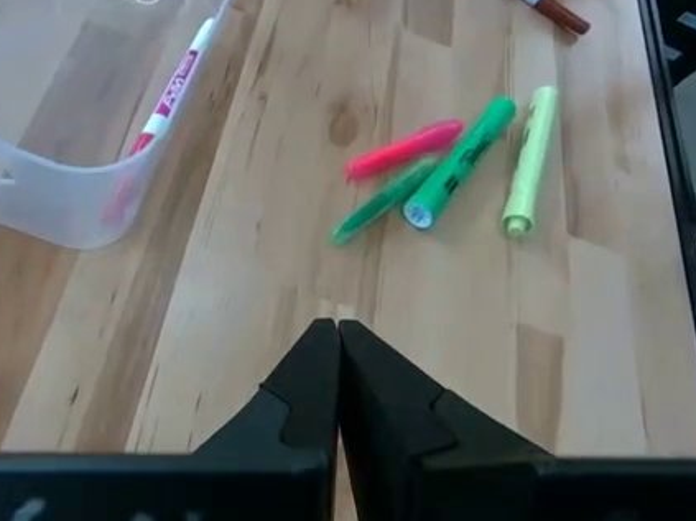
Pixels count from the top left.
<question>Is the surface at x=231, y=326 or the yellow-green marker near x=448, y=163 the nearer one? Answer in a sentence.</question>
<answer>The nearer one is the surface at x=231, y=326.</answer>
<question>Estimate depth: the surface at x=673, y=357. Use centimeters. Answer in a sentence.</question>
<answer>The surface at x=673, y=357 sits about 34.0 cm away.</answer>
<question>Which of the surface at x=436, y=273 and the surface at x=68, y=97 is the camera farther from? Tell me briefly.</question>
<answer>The surface at x=436, y=273, I'd say.</answer>
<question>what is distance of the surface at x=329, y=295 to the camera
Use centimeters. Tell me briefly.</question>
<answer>Close to 26.6 cm.</answer>
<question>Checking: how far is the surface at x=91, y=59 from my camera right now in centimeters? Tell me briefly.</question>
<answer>26.4 cm, roughly.</answer>
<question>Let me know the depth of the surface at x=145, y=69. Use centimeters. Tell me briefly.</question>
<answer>Depth: 27.4 cm.</answer>
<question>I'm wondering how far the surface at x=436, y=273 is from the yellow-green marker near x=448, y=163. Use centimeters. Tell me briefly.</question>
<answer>Around 6.5 cm.</answer>
